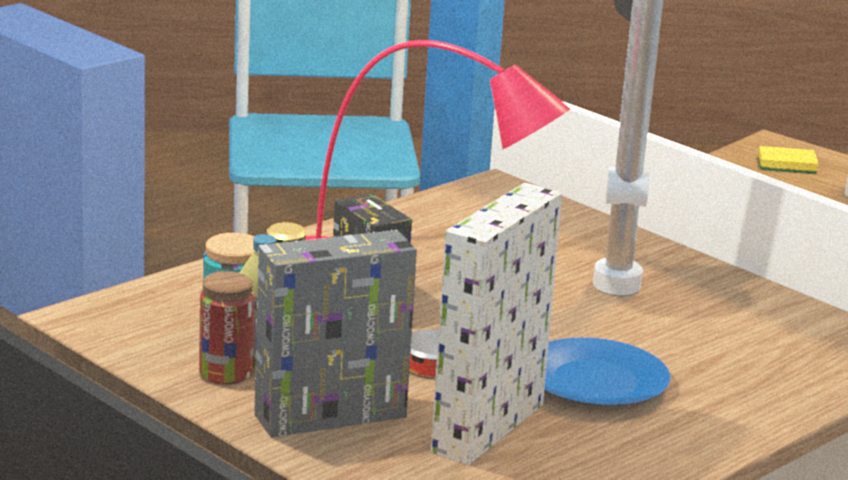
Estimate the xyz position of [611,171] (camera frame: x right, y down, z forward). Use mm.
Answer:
(266, -97, 2836)

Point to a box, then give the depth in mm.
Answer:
(333, 332), 2415 mm

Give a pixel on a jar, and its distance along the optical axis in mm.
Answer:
(226, 328), 2523 mm

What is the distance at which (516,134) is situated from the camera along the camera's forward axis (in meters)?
2.66

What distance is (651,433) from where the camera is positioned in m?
2.51

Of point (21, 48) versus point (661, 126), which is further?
point (661, 126)

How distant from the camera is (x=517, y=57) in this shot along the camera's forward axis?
6.10m

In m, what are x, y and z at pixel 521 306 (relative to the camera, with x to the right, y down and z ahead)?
(0.118, 0.081, 2.423)

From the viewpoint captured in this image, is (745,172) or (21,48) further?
(21,48)

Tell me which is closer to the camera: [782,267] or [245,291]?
[245,291]

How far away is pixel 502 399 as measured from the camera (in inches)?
96.17

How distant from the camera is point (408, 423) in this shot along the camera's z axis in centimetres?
249.3

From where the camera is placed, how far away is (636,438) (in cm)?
249.2

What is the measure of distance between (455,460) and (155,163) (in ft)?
11.70

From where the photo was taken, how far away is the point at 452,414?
2.39m

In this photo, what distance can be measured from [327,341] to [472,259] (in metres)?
0.23

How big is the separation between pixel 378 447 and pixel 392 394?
81 millimetres

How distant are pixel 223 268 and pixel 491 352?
435mm

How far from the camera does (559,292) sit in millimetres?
2885
